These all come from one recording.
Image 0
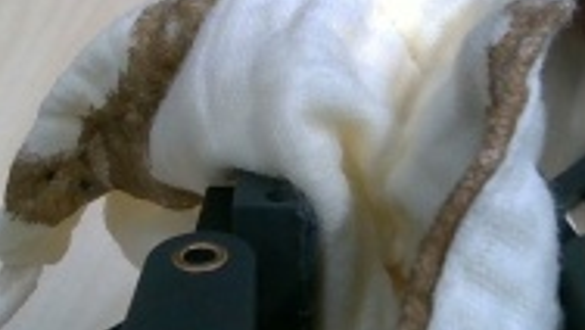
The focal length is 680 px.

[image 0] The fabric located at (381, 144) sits 3.3 in from the camera.
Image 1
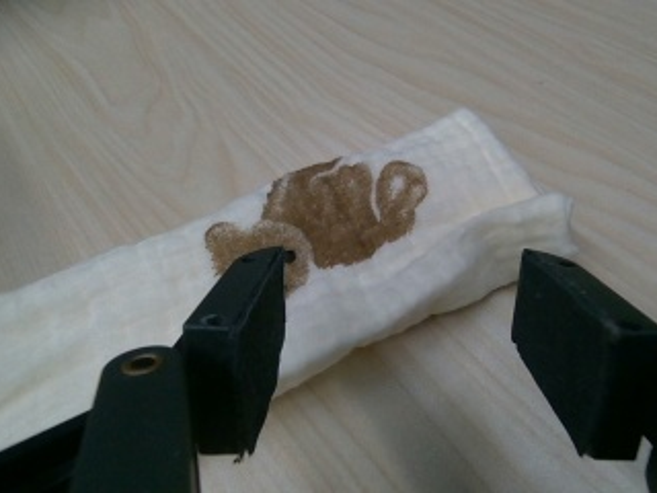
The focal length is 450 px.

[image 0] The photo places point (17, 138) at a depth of 10.5 in.
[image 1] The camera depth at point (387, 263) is 5.4 in.
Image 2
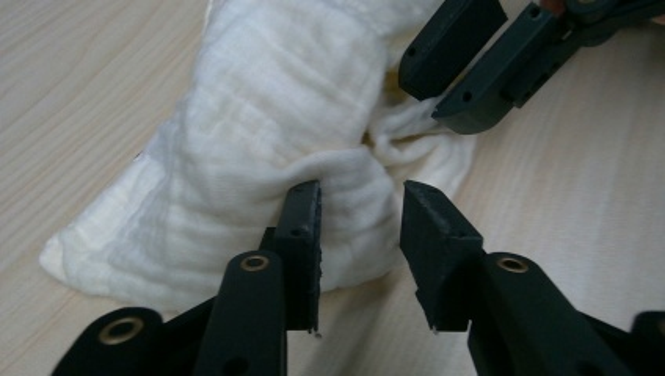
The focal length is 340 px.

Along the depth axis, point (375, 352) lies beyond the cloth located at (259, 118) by 0.9 in.
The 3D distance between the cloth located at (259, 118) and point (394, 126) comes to 2.0 in.
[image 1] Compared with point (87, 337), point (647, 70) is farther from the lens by 2.1 in.
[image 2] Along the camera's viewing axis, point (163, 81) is 6.8 in out.
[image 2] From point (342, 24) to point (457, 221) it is 2.5 in.
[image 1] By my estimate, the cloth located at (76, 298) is 6.1 in from the camera.
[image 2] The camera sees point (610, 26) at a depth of 3.7 in.
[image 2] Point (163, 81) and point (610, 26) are 7.1 in apart.
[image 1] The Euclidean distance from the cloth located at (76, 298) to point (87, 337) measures 0.8 in.
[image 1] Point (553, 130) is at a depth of 7.2 in.
